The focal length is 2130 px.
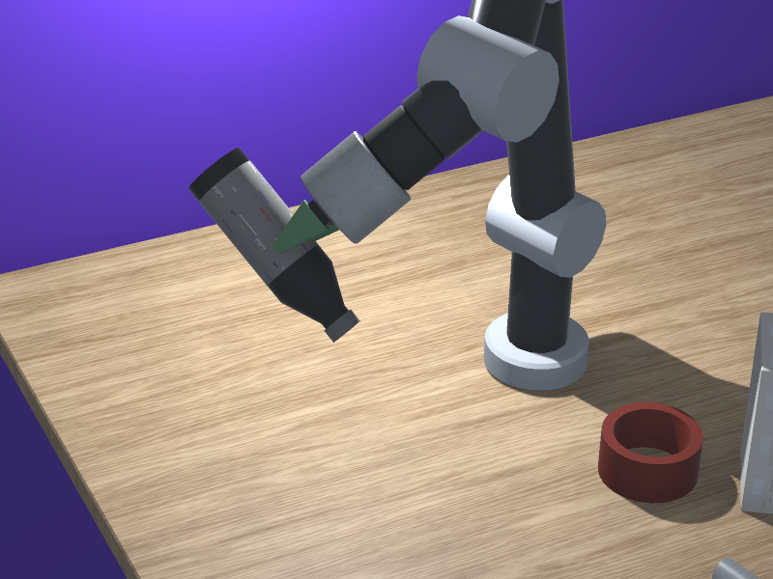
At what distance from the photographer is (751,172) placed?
2.582m

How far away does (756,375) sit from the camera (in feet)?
6.609

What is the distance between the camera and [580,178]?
256.1 cm

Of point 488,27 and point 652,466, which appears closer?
point 488,27

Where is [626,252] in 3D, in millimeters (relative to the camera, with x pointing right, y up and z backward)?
(274, 42, -2426)

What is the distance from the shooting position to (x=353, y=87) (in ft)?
8.012

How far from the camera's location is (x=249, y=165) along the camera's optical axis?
1.838 meters

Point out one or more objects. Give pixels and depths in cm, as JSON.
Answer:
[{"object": "bottle", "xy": [256, 236], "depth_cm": 182.1}]

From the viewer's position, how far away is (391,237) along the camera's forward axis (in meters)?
2.441

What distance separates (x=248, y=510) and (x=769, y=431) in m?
0.498

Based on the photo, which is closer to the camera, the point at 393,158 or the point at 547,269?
the point at 393,158

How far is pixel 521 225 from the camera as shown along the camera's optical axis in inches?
83.28

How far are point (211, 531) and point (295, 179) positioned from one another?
0.591m

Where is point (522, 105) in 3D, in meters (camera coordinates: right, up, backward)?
(0.115, 0.156, -1.801)

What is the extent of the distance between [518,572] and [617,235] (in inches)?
23.76

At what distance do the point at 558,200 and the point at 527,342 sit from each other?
17.7 cm

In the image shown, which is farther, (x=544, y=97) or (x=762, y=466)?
(x=762, y=466)

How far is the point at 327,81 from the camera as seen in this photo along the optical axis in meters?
2.422
